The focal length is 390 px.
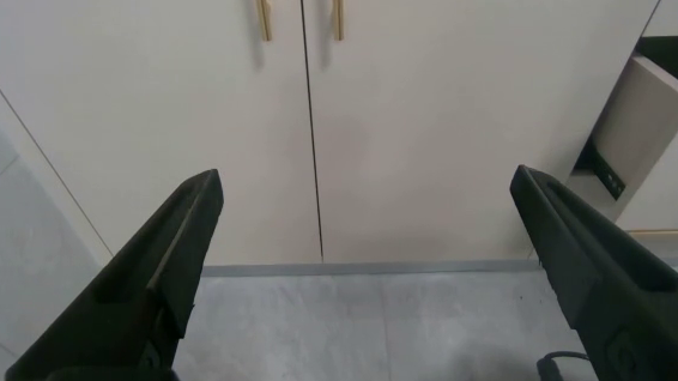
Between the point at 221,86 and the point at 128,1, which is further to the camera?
the point at 221,86

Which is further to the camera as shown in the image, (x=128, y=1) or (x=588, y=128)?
(x=588, y=128)

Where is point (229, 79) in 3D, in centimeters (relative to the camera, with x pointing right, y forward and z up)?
(-13.8, 49.7, 13.9)

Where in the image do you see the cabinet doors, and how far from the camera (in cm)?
(437, 110), 53.8 cm

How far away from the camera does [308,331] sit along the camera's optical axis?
2.493 feet

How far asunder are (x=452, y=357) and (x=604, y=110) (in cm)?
48.6

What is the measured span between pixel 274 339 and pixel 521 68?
618mm

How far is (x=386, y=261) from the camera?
0.765 meters

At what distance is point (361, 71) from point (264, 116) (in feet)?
0.472

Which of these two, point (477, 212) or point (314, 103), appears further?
point (477, 212)

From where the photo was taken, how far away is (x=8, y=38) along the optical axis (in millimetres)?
455

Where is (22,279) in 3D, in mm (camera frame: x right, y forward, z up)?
(-460, 564, -130)

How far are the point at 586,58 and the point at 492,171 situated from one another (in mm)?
197

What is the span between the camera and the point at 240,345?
2.418ft

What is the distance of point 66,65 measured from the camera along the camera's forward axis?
477mm

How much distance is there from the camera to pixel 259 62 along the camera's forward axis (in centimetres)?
48.3

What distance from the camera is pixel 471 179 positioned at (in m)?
0.625

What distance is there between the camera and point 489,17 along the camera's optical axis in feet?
1.493
